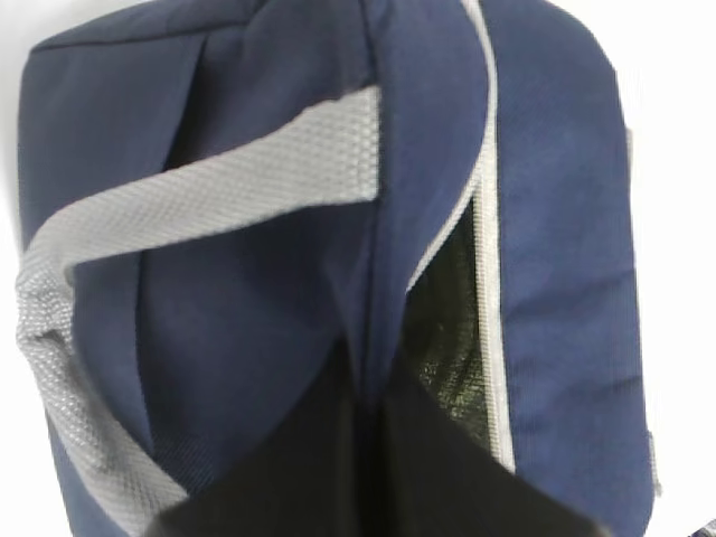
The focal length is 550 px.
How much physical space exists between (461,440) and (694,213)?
480 mm

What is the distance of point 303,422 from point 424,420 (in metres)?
0.018

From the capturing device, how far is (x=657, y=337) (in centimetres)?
46.3

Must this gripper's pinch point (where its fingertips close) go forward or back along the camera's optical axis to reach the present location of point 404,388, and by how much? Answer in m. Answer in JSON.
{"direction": "back", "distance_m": 0.026}

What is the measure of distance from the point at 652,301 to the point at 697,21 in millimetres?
234

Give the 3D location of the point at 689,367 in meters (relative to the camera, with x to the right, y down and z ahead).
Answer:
(0.287, 0.102, 0.481)

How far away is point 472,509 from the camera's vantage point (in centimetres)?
6.0

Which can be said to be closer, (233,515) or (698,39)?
(233,515)

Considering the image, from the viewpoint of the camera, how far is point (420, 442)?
0.078 m

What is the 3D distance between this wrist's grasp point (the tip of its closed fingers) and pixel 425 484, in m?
0.055

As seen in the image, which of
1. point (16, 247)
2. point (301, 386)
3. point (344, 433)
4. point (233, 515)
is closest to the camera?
point (233, 515)

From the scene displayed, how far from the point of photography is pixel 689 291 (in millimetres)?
476

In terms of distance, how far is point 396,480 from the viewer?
0.071m

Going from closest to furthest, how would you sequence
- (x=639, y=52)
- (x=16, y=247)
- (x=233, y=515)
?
(x=233, y=515) → (x=16, y=247) → (x=639, y=52)

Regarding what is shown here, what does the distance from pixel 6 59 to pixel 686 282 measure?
1.673ft

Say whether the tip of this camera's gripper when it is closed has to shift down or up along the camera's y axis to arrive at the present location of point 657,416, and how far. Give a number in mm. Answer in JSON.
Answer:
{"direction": "down", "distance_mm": 109}

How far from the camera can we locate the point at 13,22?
0.275 m

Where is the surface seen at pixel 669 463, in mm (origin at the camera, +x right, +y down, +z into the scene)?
(268, 184, 479)

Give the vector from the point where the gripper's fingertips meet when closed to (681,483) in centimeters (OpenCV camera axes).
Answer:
(28.2, 17.3, 36.7)

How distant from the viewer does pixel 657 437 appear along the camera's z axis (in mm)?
471

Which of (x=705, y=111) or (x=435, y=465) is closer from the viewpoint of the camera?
(x=435, y=465)

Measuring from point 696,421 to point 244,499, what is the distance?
1.786ft

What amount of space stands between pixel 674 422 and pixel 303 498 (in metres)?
0.515

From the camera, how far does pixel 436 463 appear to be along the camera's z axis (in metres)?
0.072

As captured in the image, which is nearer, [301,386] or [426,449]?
[426,449]

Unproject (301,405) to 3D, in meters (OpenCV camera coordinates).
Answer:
(-0.009, 0.025, 0.088)

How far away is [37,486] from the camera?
0.290 metres
